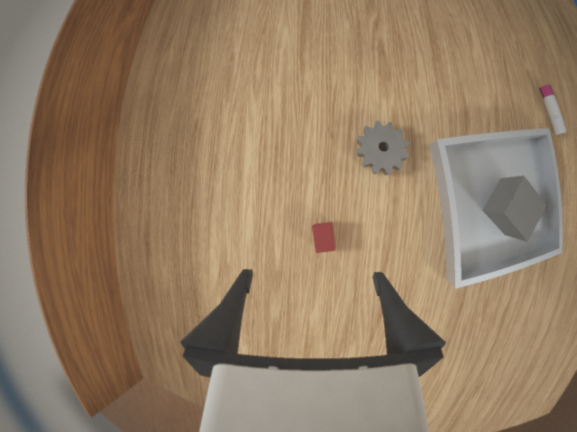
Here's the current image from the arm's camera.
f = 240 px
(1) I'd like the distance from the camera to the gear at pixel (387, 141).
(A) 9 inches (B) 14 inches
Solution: (A) 9 inches
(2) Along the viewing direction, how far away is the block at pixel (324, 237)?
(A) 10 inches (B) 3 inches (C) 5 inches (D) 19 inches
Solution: (A) 10 inches
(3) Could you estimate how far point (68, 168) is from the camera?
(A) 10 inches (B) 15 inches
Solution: (A) 10 inches
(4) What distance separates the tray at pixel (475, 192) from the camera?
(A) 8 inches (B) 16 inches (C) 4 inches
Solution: (A) 8 inches
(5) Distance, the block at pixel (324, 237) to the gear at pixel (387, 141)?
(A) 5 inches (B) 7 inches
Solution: (A) 5 inches
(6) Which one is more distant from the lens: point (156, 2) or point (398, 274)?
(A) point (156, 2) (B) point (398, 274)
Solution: (A) point (156, 2)
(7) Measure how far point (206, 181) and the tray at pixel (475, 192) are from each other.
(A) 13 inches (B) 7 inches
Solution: (A) 13 inches
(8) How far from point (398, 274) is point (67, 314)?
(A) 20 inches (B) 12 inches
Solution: (A) 20 inches
